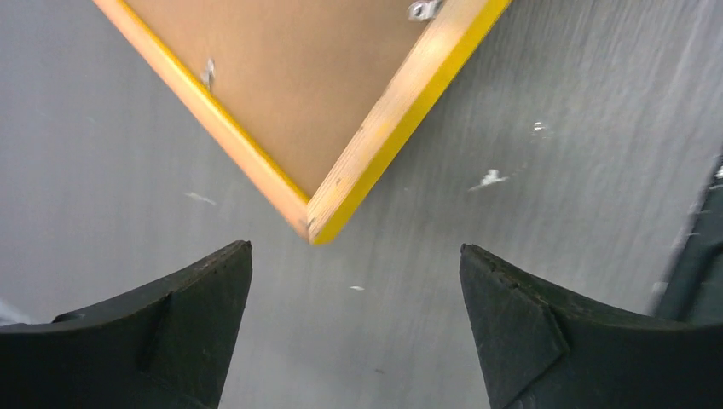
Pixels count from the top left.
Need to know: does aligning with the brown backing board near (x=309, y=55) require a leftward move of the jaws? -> Yes.
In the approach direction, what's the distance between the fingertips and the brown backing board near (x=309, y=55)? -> Around 0.122 meters.
